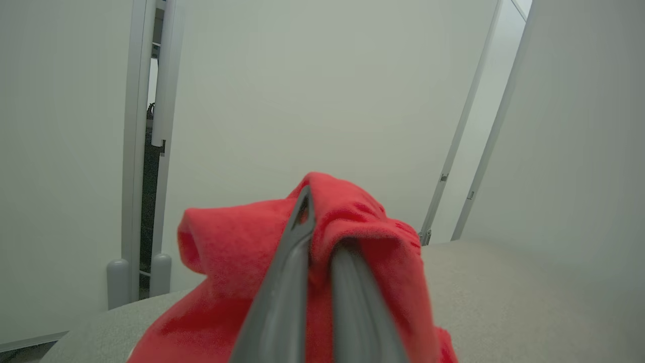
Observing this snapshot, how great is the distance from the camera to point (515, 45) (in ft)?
3.00

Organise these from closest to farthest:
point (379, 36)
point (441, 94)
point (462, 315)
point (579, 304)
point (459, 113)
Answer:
point (462, 315)
point (579, 304)
point (379, 36)
point (441, 94)
point (459, 113)

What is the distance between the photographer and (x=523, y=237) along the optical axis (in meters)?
0.88

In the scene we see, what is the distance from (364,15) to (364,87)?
18.0cm

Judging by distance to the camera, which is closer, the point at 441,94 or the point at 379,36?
the point at 379,36

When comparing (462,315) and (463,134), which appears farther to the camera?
(463,134)

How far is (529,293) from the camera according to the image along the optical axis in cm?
47.8

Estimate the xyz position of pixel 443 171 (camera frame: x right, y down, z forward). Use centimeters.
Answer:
(56.3, -4.7, 111.9)

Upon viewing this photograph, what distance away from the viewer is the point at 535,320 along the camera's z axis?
1.290 ft

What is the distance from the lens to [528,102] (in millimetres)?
889

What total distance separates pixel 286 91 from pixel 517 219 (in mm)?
954

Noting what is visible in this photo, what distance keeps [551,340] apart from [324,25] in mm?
737

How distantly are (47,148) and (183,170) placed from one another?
0.697 ft

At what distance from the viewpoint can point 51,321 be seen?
0.46 metres

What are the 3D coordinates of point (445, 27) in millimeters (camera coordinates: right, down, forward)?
(422, -519, 806)

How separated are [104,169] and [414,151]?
91.7 cm

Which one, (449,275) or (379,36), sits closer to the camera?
(449,275)

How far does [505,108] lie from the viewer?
957mm

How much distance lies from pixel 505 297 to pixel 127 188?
751 millimetres

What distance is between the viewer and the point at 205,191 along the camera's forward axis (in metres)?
0.56

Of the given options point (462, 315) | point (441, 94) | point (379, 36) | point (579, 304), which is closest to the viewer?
point (462, 315)

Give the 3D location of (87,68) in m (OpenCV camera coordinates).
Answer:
(-0.379, -0.186, 0.383)

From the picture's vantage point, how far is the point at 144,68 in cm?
42.9
